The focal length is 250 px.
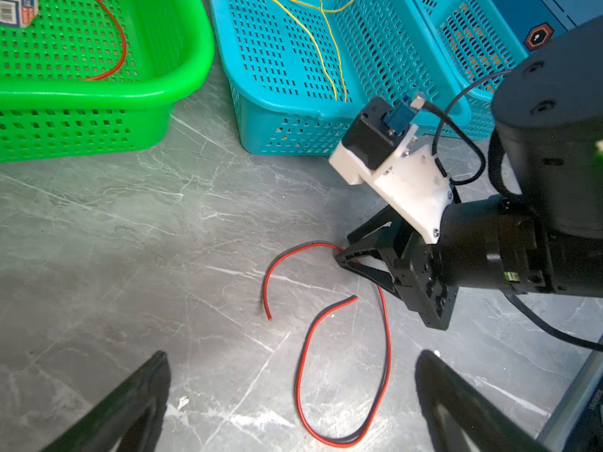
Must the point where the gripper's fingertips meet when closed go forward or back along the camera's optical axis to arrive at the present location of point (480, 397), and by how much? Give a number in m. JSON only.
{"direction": "back", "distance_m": 0.022}

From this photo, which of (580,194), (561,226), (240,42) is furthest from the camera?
(240,42)

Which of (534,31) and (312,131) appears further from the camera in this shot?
(534,31)

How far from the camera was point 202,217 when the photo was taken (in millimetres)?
226

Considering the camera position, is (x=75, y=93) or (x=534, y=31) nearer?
(x=75, y=93)

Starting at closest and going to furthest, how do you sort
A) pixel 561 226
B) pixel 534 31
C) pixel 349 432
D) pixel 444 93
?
pixel 561 226 → pixel 349 432 → pixel 444 93 → pixel 534 31

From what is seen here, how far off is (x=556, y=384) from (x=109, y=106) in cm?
52.6

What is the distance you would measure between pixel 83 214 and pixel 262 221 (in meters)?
0.141

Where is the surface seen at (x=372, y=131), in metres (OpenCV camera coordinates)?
(0.043, -0.053, 0.152)

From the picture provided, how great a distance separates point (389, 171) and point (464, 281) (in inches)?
3.59

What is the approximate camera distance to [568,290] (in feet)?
0.471

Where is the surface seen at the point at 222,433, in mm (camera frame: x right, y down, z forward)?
(-56, 136, 178)

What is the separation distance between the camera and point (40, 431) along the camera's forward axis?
0.145 metres

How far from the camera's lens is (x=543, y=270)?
147mm

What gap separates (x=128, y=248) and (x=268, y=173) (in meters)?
0.142

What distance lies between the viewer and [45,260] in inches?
6.79

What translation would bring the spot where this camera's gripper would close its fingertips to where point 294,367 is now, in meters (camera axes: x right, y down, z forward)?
(-0.004, 0.061, 0.116)

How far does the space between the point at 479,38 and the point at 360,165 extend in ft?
1.811

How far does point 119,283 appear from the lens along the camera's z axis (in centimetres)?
18.5

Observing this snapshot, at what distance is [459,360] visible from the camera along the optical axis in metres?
0.282

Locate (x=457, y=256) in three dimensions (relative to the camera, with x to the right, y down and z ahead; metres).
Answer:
(0.106, 0.019, 0.176)

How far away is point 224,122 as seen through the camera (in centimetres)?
27.2

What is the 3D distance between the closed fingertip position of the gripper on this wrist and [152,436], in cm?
5.0

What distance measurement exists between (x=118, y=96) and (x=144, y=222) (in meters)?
0.100

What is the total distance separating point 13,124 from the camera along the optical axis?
14.3 centimetres

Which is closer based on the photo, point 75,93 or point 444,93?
point 75,93

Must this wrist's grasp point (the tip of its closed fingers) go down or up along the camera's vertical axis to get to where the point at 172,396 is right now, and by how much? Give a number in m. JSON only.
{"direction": "down", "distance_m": 0.061}
